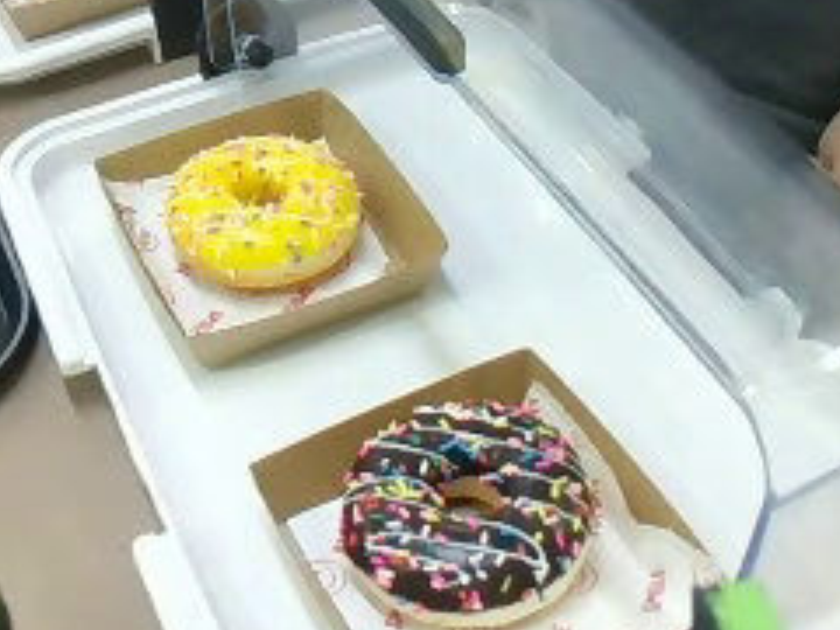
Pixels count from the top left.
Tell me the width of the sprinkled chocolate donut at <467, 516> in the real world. The span of the sprinkled chocolate donut at <467, 516> from edge to edge is 9.3 centimetres.
